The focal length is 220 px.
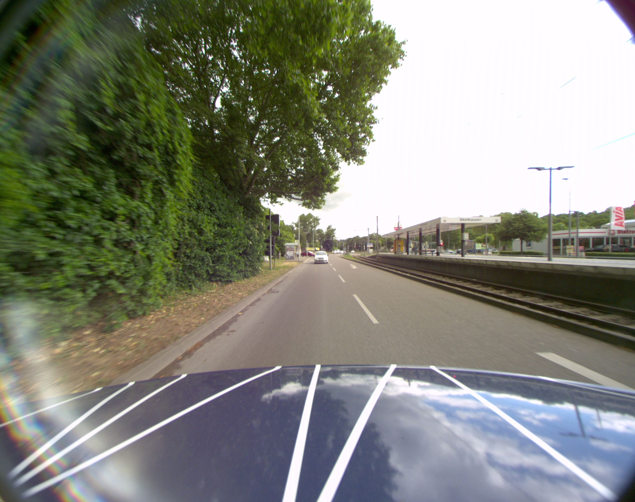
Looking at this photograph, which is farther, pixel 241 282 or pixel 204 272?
pixel 241 282

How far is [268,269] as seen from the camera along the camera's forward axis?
18.7 meters

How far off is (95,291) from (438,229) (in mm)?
21361

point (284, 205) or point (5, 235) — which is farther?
point (284, 205)

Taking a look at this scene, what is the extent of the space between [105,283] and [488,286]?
40.2 feet

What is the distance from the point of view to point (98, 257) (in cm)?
350

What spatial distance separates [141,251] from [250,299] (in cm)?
364

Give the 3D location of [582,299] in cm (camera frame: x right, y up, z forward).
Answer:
(851, -147, 719)

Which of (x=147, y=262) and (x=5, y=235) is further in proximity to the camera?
(x=147, y=262)

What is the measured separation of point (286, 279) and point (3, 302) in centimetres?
1099

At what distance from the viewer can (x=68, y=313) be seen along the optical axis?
3005 mm

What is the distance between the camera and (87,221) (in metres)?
3.14

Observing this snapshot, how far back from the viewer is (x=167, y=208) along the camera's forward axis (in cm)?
438

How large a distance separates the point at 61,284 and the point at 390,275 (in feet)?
43.1

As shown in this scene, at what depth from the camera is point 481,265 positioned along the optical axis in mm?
10900

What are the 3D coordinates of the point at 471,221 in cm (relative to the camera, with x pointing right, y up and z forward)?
(1041, 218, 1522)

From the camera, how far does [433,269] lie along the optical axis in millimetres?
17283

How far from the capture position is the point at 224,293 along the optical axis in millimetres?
8214

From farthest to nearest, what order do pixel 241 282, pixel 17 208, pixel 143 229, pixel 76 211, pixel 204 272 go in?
pixel 241 282 → pixel 204 272 → pixel 143 229 → pixel 76 211 → pixel 17 208

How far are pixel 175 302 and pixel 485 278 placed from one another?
45.1 ft

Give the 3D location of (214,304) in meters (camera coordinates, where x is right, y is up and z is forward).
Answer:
(-3.00, -1.45, 6.41)

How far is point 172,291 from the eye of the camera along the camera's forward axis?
6477 mm

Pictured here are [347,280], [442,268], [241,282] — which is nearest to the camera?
[241,282]
